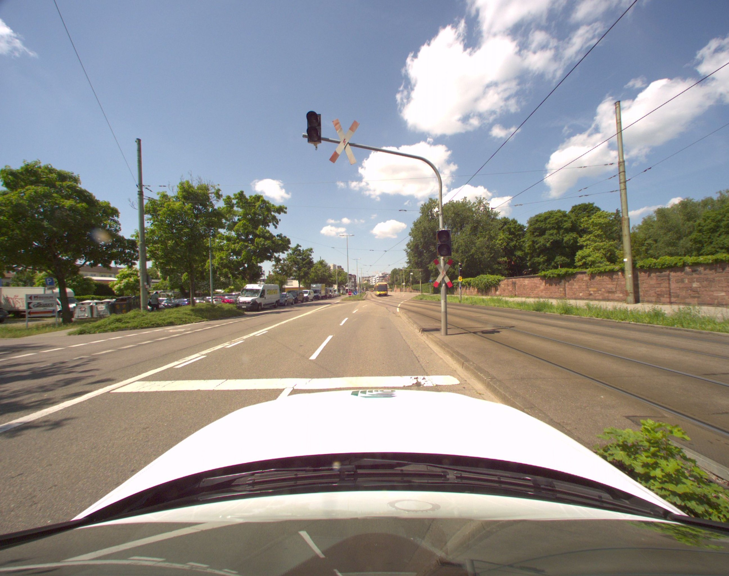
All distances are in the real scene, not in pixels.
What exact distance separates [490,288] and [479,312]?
64.6 ft

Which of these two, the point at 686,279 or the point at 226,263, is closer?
the point at 686,279

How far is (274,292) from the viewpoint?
28212 mm

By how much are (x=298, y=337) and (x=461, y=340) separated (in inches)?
203

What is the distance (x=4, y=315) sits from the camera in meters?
23.4

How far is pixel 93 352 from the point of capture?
308 inches

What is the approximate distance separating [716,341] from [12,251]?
28686 millimetres

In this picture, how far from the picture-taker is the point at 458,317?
41.4ft

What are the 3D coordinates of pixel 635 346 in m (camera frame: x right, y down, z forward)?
(5.59, 1.25, 5.74)

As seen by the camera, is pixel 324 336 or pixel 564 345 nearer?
pixel 564 345

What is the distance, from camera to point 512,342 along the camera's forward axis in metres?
6.62

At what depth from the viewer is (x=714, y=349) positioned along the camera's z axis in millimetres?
5307

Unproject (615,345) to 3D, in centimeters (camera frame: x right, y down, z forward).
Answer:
(535, 126, 593)

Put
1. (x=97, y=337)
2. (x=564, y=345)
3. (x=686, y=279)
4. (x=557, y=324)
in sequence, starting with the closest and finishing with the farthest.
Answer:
(x=564, y=345)
(x=557, y=324)
(x=97, y=337)
(x=686, y=279)

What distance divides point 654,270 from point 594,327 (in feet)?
30.6

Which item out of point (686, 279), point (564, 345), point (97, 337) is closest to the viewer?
point (564, 345)

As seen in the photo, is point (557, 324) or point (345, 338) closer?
point (345, 338)

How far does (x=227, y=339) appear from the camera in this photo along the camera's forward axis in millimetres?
8927

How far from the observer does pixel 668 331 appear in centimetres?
734

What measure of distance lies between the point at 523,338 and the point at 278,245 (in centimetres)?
2586

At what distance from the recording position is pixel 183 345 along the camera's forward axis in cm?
817

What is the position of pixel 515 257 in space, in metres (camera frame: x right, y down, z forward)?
(37.75, -7.40, 70.42)

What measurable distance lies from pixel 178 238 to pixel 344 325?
1441 centimetres
